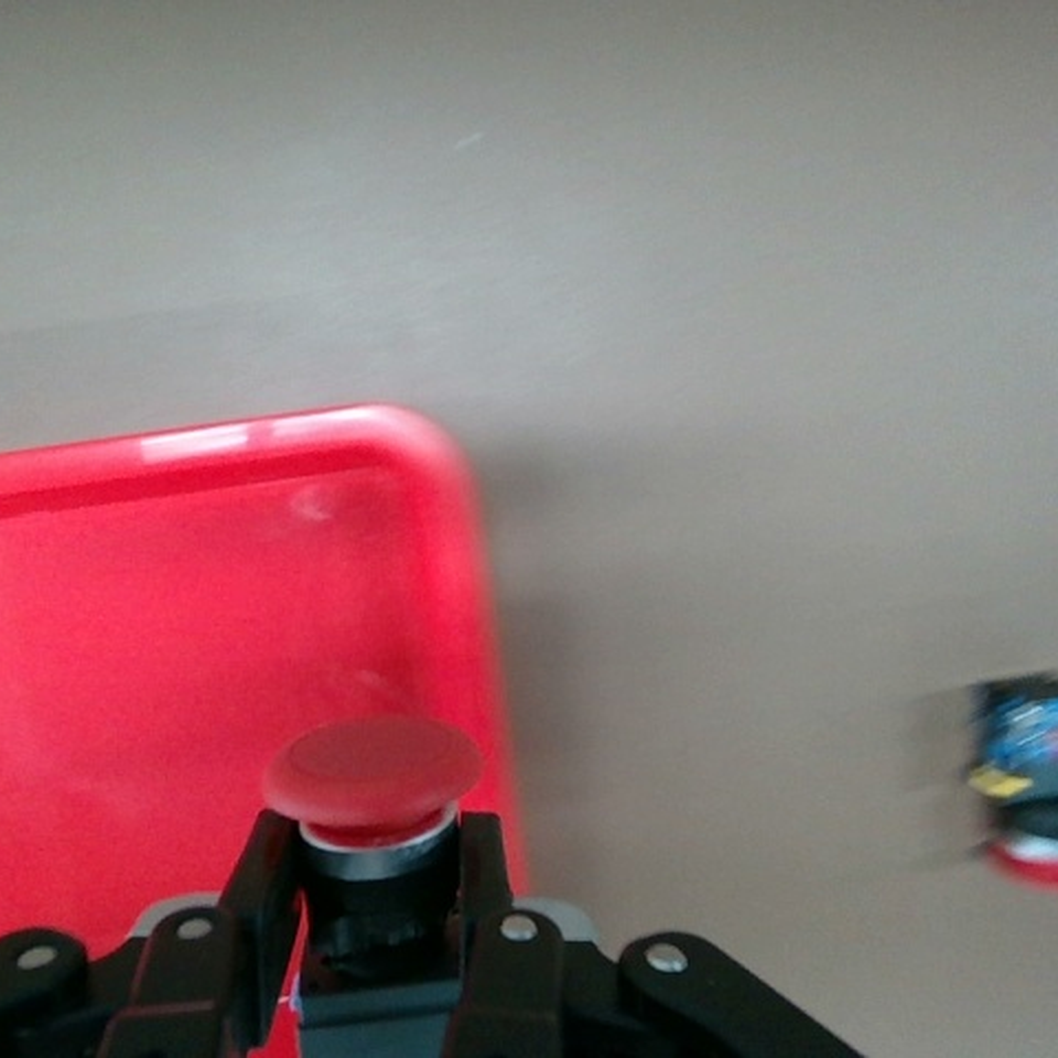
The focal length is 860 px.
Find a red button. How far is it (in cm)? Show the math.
Pixel: (375, 781)
Edges: (265, 796), (481, 767)
Span in the image = √((481 − 265)² + (796 − 767)²) = 218 px
Actual span ≈ 4.0 cm
Distance = focal length × actual span ÷ span in the image = 860 × 4.0 ÷ 218 = 15.8 cm
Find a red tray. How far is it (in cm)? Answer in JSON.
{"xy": [14, 677], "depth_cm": 33.0}
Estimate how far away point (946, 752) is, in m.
0.353
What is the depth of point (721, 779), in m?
0.350
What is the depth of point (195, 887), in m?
0.347
